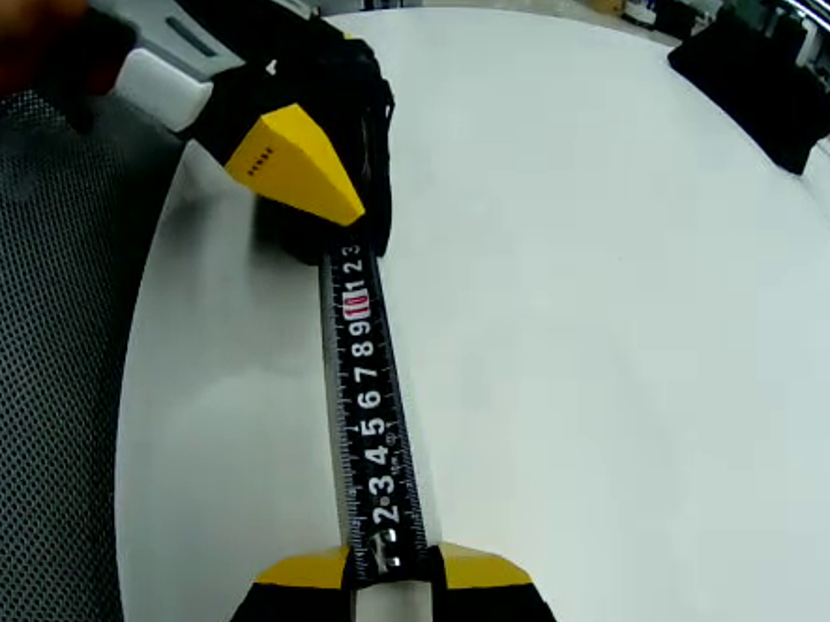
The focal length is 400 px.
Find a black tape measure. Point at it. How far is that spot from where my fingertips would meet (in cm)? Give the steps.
Where the fingertips would meet: at (394, 543), depth ≈ 12.5 cm
Black tape measure: at (377, 486), depth ≈ 12.5 cm
Forward = object depth − fingertip depth = 12.5 − 12.5 = 0.0 cm
Right of the fingertips ≈ -0.6 cm
Down from the fingertips ≈ -2.1 cm
Total distance = √(forward² + right² + down²) = √(0.0² + (-0.6)² + (-2.1)²) = 2.2 cm
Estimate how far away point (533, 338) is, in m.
0.158
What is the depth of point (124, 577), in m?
0.122
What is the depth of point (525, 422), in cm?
14.4
